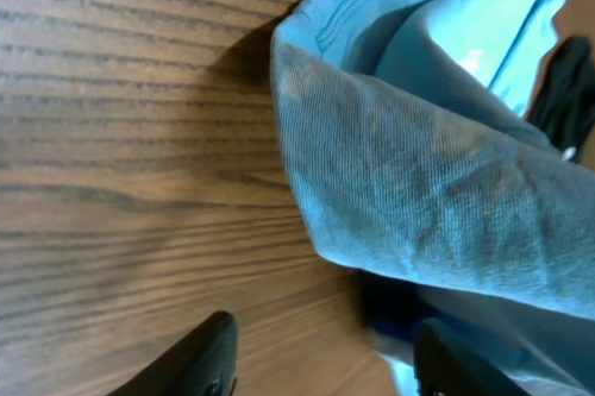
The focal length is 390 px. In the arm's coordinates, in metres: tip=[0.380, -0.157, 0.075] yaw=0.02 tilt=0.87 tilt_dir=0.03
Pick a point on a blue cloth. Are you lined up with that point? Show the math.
Blue cloth: at (448, 205)
Going straight down, the gripper lands at: (152, 217)
Error right in the image ≈ 0.037 m
Error up in the image ≈ 0.025 m
Image right, in the arm's axes = (cos(yaw), sin(yaw)) = (cos(0.02), sin(0.02)) = (1.000, 0.020)
Image up, in the arm's axes = (-sin(yaw), cos(yaw)) = (-0.020, 1.000)
Move = error right × image right + error up × image up = 0.037 × (1.000, 0.020) + 0.025 × (-0.020, 1.000) = (0.036, 0.026) m
Goal = tip + move = (0.380, -0.157) + (0.036, 0.026) = (0.416, -0.131) m
Length of the move = √(0.036² + 0.026²) = 0.044 m
Lined up (within 0.02 m)? 0.044 ≥ 0.02, so no
